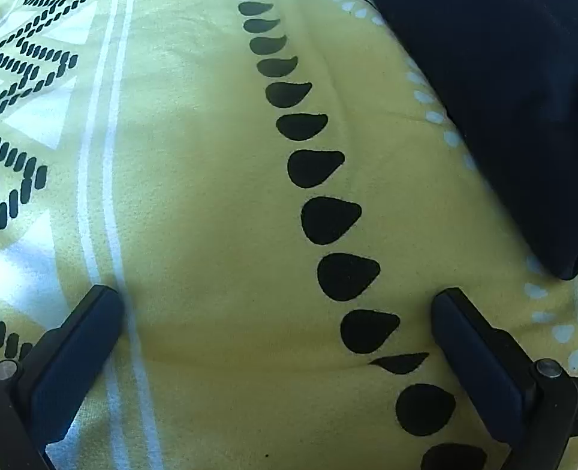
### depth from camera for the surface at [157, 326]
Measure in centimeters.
10.2 cm

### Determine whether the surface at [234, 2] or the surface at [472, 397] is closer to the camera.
The surface at [472, 397]

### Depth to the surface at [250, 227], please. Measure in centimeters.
11.8 cm

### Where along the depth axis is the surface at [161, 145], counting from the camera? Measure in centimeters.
13.0 cm

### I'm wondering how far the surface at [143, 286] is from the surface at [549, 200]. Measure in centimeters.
13.6 cm

